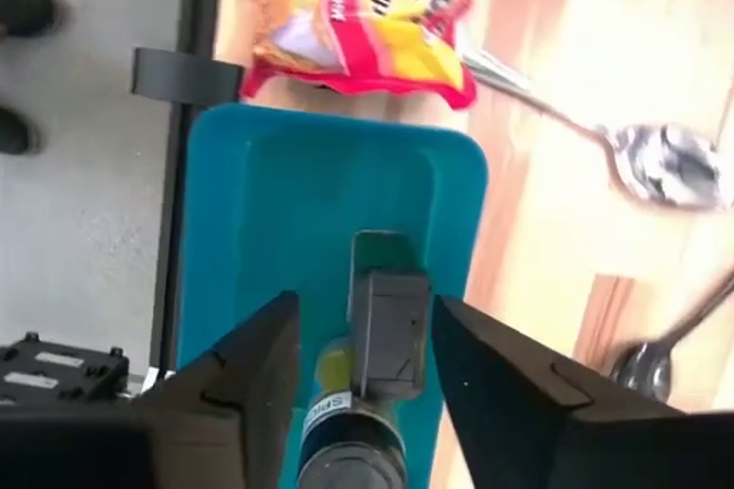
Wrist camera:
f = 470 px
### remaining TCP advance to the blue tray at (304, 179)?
about 6 in

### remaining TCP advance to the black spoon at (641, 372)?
about 5 in

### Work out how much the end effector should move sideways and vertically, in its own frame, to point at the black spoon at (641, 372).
right 7 in / down 4 in

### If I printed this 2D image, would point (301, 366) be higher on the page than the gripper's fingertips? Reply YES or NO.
NO

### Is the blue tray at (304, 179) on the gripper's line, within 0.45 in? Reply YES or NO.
NO

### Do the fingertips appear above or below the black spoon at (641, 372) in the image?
above

